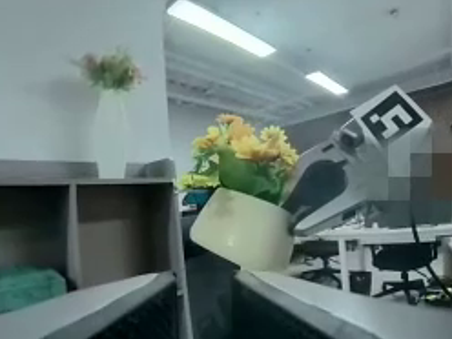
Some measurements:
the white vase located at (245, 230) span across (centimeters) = 8
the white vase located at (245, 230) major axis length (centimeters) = 11
